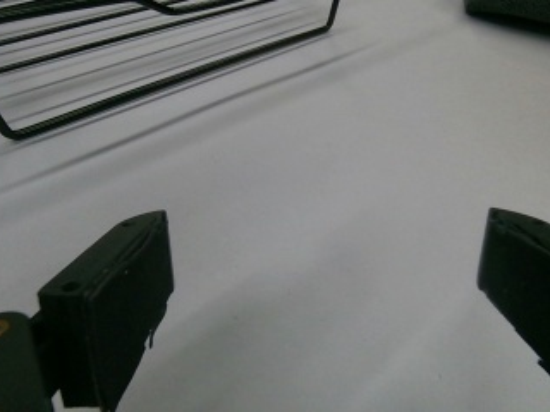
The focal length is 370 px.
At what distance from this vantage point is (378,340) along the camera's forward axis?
0.131 metres

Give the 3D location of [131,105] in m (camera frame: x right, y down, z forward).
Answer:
(-0.072, -0.051, 0.190)

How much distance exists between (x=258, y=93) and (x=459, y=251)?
0.424 feet

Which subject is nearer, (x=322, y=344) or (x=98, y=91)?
(x=322, y=344)

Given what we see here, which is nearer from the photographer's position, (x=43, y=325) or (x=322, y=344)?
(x=43, y=325)

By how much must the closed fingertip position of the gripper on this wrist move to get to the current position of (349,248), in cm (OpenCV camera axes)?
(1.8, 1.0, 3.9)

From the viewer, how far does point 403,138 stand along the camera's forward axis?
0.195m

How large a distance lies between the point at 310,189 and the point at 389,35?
15.6 centimetres

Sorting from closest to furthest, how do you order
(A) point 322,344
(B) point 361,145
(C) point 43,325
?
1. (C) point 43,325
2. (A) point 322,344
3. (B) point 361,145

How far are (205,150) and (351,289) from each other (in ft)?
0.302

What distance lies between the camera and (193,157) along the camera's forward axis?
0.570 feet

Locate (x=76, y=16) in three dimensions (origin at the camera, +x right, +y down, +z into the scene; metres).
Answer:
(-0.123, -0.118, 0.233)

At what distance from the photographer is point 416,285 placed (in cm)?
14.4

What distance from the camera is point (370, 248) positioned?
153 mm

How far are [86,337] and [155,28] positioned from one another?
218 mm

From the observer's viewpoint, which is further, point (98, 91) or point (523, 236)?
point (98, 91)

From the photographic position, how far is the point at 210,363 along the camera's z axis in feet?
0.400

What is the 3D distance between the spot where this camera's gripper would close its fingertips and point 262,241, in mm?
42

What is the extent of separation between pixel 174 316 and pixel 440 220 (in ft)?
0.390

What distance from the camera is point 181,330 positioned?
0.417 feet

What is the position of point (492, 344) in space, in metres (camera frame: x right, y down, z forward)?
(0.079, 0.051, 0.133)

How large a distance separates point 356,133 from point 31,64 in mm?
177

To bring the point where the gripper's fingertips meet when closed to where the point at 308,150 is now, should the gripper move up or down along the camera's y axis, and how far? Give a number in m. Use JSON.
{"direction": "up", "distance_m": 0.035}

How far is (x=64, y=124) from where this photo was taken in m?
0.179

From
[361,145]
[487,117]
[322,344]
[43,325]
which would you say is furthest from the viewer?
[487,117]

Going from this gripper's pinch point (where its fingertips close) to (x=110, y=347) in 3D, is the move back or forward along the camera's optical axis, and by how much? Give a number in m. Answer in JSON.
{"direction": "back", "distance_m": 0.047}

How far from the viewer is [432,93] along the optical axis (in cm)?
22.1
